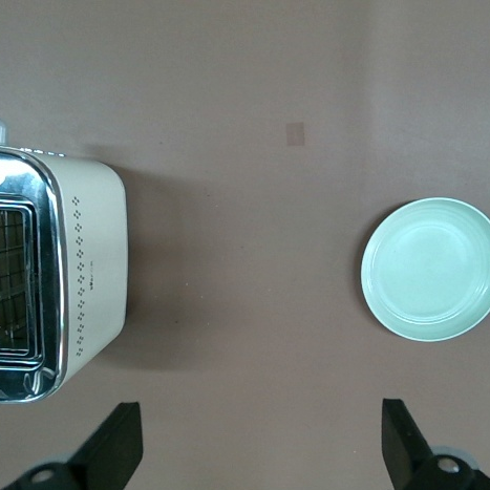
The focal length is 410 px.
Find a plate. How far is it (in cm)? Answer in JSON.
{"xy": [434, 256], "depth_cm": 56.0}
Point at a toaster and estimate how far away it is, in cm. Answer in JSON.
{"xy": [40, 226], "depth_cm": 36.7}
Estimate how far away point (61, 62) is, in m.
0.514
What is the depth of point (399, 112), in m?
0.535
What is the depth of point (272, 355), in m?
0.586
